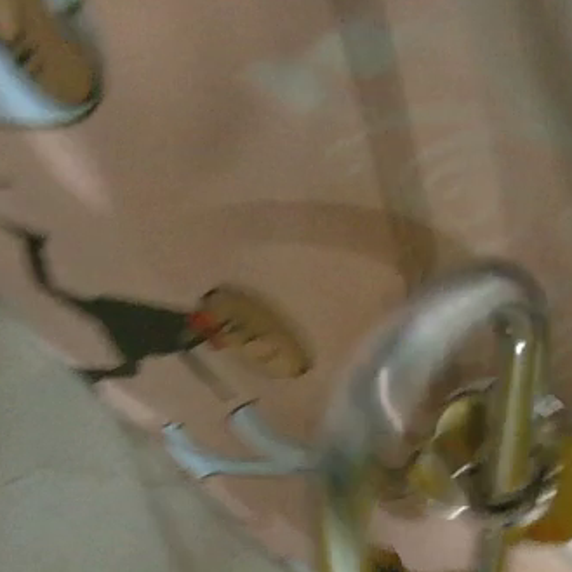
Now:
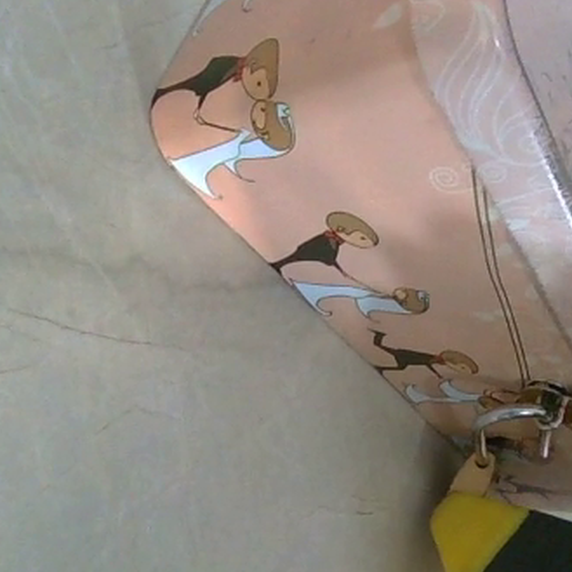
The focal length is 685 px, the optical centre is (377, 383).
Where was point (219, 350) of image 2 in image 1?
out of view
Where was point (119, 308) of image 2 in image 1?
out of view
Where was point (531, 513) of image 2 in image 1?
moved
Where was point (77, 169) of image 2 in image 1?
out of view
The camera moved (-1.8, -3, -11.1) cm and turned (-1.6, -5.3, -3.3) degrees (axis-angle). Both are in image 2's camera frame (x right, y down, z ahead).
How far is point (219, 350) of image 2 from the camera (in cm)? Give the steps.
In image 1: out of view, so can't triangulate
Depth ≈ 16.8 cm
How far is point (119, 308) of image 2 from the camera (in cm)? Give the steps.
In image 1: out of view, so can't triangulate
Depth ≈ 14.5 cm
